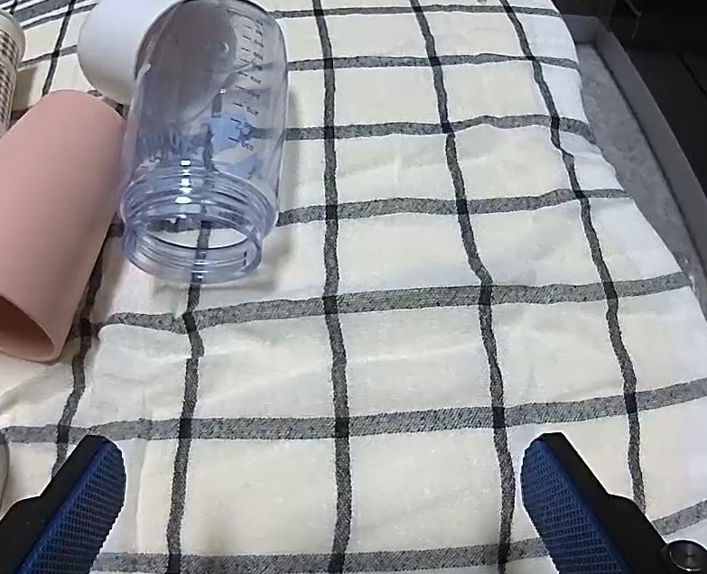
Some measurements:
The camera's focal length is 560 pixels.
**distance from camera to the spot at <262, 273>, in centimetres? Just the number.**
23.6

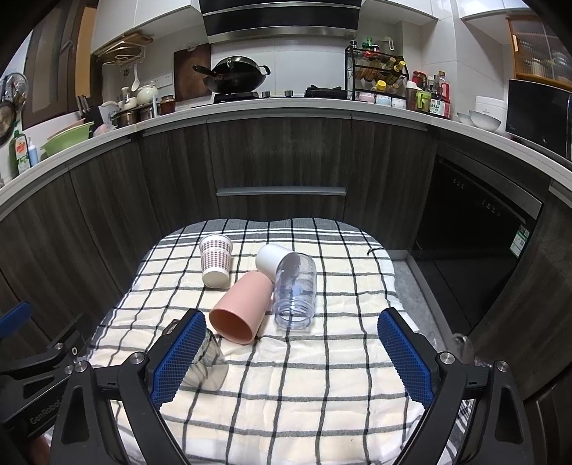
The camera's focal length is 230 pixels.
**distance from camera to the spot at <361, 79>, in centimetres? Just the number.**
111.2

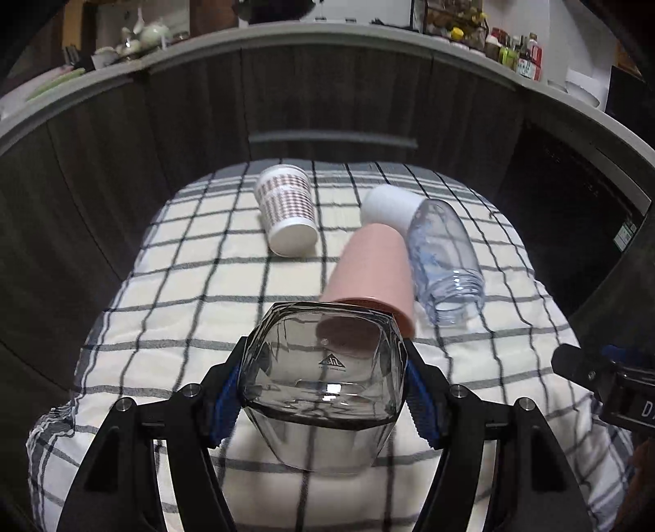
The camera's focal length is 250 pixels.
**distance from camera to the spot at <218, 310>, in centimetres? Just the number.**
22.4

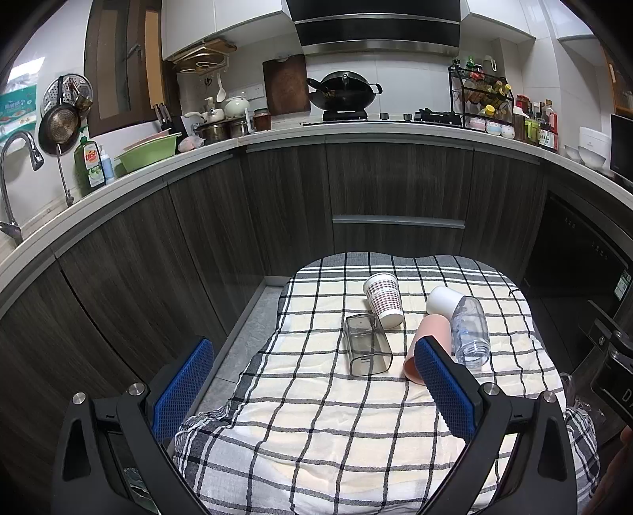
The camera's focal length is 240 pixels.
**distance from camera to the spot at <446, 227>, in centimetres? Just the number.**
93.2

